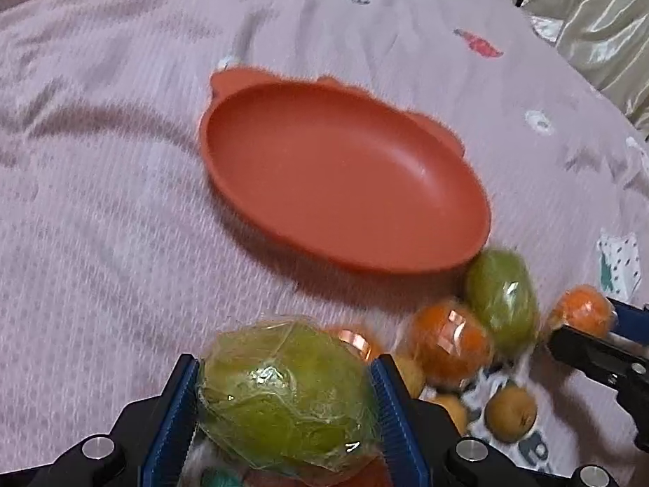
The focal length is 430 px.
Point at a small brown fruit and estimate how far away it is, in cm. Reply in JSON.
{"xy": [511, 411], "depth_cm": 17.1}
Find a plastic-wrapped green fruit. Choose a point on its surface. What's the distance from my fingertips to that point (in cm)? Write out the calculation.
Where the fingertips would meet: pixel (282, 377), depth ≈ 13.1 cm
Plastic-wrapped green fruit: pixel (289, 398), depth ≈ 9.4 cm
Forward = object depth - fingertip depth = 9.4 - 13.1 = -3.7 cm
Right of the fingertips ≈ 0.2 cm
Down from the fingertips ≈ -0.4 cm
Distance = sqrt(forward^2 + right^2 + down^2) = sqrt((-3.7)^2 + 0.2^2 + (-0.4)^2) = 3.7 cm
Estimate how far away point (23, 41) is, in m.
0.21
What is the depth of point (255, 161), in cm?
20.7
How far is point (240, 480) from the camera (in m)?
0.14
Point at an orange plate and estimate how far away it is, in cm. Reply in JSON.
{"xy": [362, 183], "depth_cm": 22.7}
